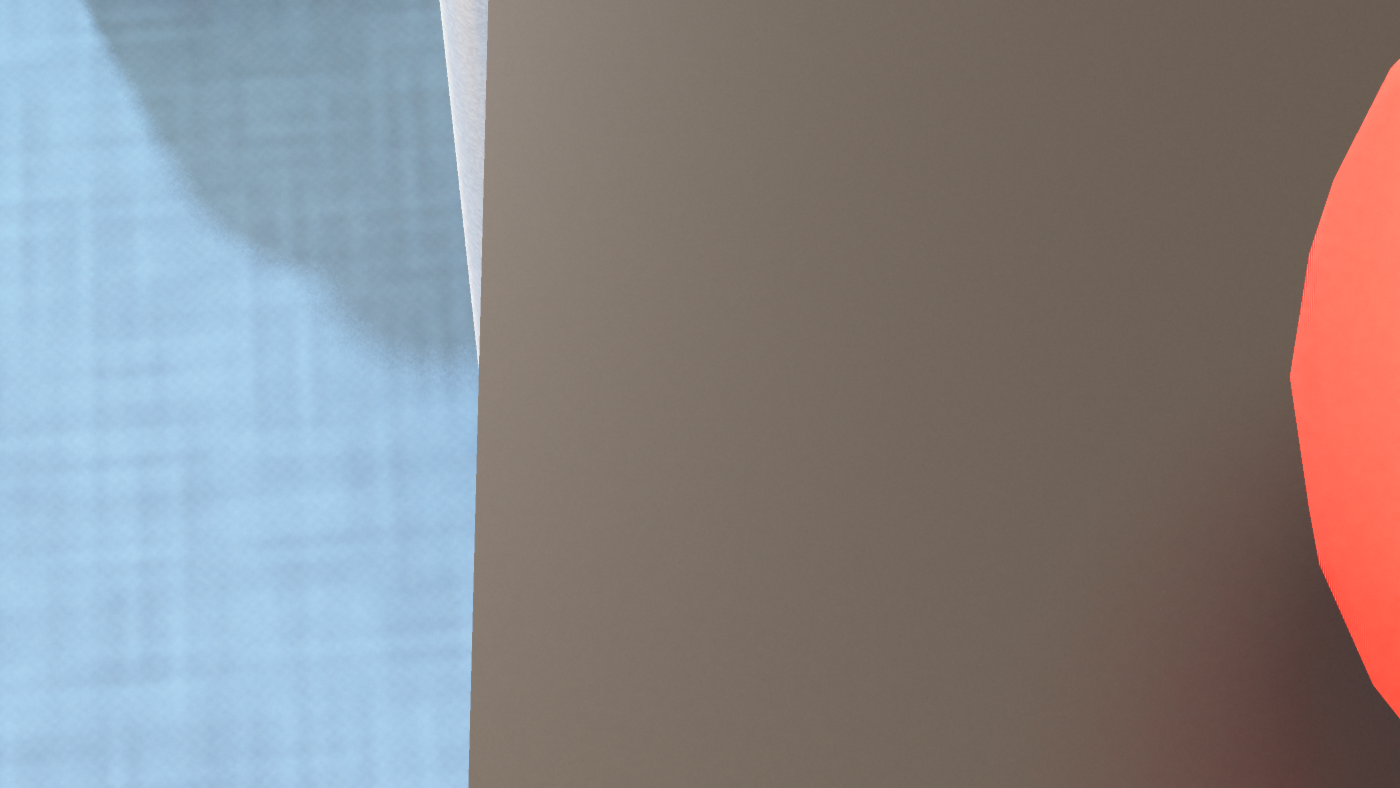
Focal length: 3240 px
Can you tell how far the point at (1225, 760) is from the camera? Answer in cm. Answer in a sentence.
The distance between the lens and the point at (1225, 760) is 18.9 centimeters.
From the camera's point of view, which is nearer: the point at (477, 328) or the point at (815, 128)? Answer in a sentence.
Weighing the point at (477, 328) against the point at (815, 128) for camera distance, the nearer is the point at (815, 128).
Guess how far the point at (1088, 82) is from the lens. Answer in cm. Answer in a sentence.
Seen from the camera, the point at (1088, 82) lies at a depth of 21.2 centimeters.
Tell me if the point at (1298, 521) is beyond 9 centimeters from the camera. Yes or no?
yes
the point at (213, 772) further from lens than the point at (1363, 515)
Yes or no?
yes
